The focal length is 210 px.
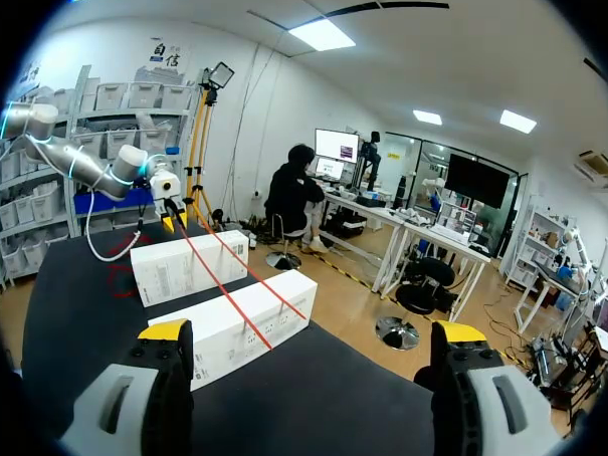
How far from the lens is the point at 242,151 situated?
260.6 centimetres

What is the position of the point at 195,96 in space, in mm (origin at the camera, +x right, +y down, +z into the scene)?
(-1035, -1236, 1524)

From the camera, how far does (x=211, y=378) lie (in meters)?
0.23

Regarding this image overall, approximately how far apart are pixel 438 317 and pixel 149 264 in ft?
7.04

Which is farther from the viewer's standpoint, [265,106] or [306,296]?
[265,106]

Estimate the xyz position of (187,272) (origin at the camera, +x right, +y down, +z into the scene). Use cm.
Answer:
(-24.6, 9.2, 39.1)

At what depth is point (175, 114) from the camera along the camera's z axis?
1384 mm

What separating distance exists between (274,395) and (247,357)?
0.08 metres

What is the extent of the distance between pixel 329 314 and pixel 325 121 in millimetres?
3322

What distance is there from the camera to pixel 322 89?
3.20 m

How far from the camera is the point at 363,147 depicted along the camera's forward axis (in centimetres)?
290.6

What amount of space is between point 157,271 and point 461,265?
3552 mm

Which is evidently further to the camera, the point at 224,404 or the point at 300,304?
the point at 300,304

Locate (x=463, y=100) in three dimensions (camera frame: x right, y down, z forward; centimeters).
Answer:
(236.4, -194.2, 205.9)

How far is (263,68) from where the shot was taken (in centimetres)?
228.9

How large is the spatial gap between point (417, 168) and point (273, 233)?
4.65 meters

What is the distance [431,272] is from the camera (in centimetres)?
130.5

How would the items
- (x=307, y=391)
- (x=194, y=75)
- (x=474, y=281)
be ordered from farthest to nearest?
(x=194, y=75) → (x=474, y=281) → (x=307, y=391)

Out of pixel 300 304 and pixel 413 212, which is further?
pixel 413 212

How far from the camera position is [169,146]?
180.0 centimetres

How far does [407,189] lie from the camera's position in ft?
17.00

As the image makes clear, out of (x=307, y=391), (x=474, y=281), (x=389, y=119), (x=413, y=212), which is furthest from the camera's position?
(x=389, y=119)

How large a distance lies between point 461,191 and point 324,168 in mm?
1633
